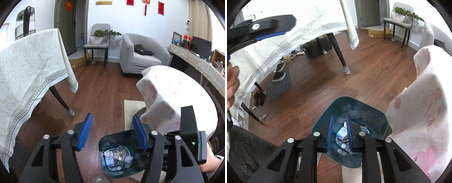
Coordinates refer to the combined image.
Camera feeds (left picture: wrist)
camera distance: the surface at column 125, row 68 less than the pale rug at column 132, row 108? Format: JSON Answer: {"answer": false}
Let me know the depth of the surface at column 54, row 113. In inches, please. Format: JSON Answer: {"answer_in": 28.6}
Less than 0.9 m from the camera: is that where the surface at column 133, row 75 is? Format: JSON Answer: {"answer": false}
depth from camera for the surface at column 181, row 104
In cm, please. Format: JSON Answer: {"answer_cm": 21.8}
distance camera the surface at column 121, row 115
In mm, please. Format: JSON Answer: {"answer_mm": 789}
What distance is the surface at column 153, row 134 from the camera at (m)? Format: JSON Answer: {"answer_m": 0.072}
